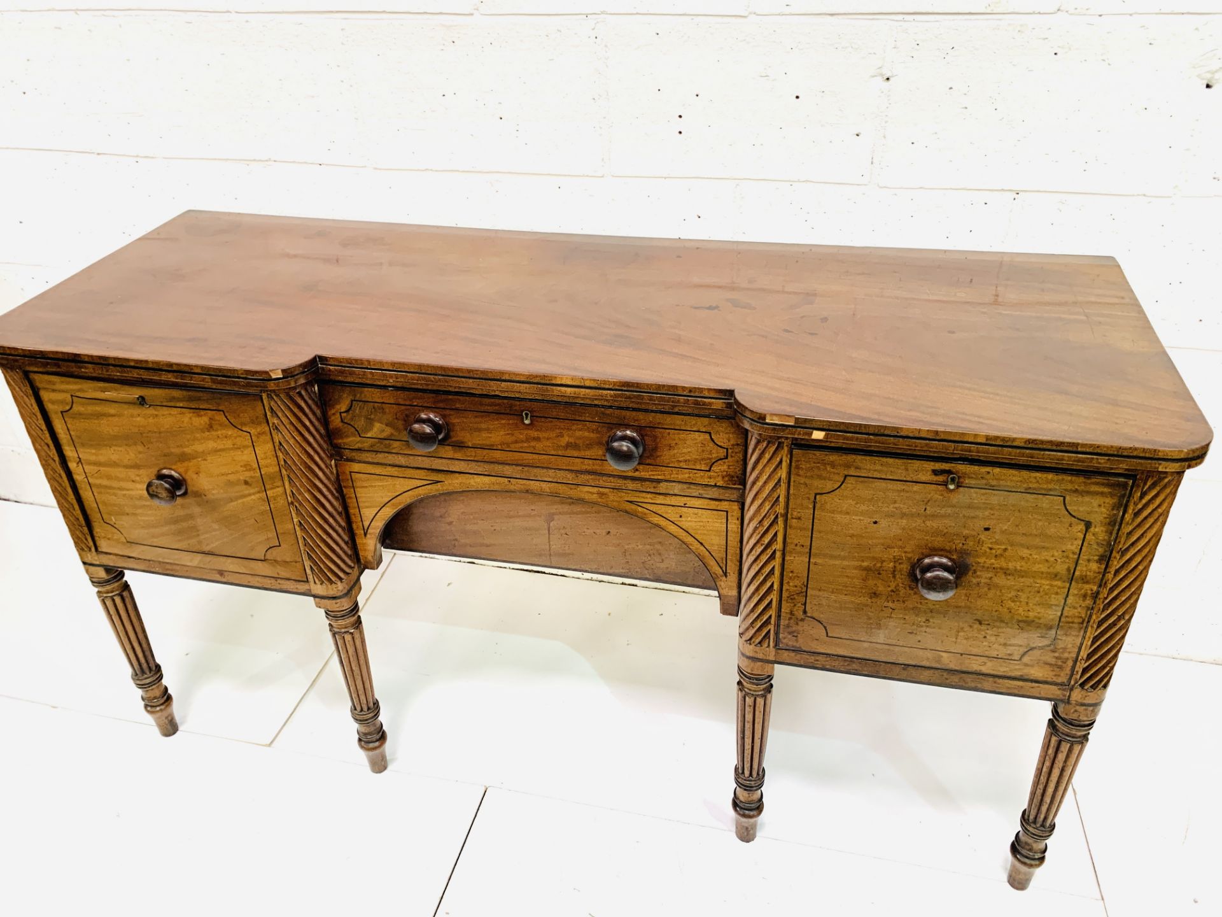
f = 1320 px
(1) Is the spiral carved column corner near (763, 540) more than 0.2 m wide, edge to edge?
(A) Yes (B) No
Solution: (B)
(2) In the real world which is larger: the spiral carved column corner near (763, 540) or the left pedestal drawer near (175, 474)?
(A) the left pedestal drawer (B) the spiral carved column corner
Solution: (A)
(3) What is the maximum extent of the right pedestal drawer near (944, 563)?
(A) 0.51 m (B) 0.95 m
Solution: (A)
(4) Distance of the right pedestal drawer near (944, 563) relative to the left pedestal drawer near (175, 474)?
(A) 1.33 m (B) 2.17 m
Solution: (A)
